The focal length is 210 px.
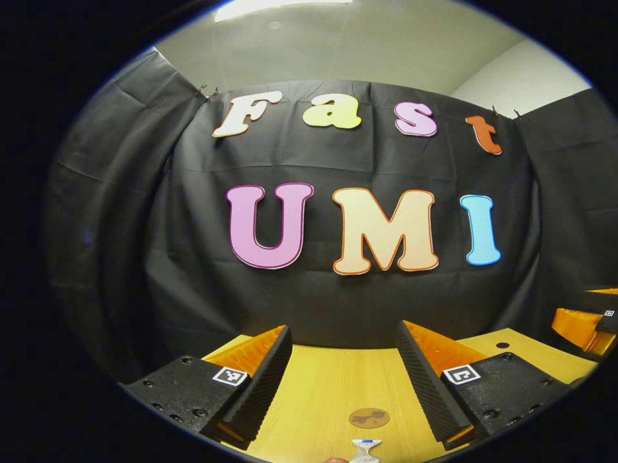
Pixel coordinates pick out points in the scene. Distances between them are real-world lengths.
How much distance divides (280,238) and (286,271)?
12.2 cm

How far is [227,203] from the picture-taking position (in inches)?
27.99

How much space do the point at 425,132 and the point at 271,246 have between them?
2.513 feet

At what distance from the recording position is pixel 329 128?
27.40 inches

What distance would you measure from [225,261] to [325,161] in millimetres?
525

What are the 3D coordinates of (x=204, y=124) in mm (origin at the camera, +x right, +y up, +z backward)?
(-530, 573, -770)

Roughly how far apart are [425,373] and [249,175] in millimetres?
768

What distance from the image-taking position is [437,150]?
1.978 ft

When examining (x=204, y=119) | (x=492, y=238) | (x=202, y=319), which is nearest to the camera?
(x=492, y=238)

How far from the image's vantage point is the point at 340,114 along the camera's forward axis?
0.69 meters

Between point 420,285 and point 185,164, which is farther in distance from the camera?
point 185,164

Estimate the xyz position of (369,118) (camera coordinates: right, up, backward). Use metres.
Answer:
(0.214, 0.512, -0.671)

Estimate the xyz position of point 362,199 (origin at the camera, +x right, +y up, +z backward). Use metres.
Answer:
(0.170, 0.120, -0.637)

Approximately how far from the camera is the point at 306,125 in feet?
2.35

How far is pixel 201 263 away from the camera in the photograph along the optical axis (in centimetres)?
68.3

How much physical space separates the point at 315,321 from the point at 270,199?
49.4 cm

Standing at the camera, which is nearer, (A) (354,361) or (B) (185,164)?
(A) (354,361)

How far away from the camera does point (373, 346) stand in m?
0.59

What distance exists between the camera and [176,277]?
2.139ft

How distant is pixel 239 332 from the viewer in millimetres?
689

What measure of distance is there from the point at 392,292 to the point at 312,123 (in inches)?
30.15

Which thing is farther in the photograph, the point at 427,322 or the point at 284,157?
the point at 284,157

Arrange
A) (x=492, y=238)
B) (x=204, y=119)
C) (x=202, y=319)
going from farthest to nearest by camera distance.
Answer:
(x=204, y=119) > (x=202, y=319) > (x=492, y=238)
